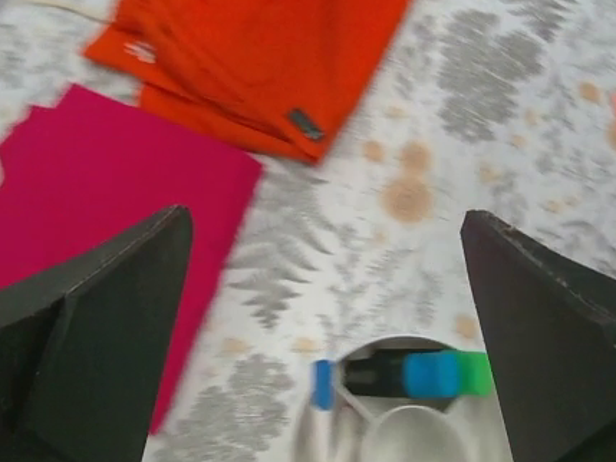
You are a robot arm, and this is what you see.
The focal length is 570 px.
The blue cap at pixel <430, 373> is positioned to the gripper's right.
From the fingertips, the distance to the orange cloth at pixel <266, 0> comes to 436 mm.
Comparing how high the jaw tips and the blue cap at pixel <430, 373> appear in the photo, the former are higher.
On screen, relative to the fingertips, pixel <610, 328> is lower.
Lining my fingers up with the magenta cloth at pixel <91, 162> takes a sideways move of 215 mm left.
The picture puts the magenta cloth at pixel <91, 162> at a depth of 504 mm.
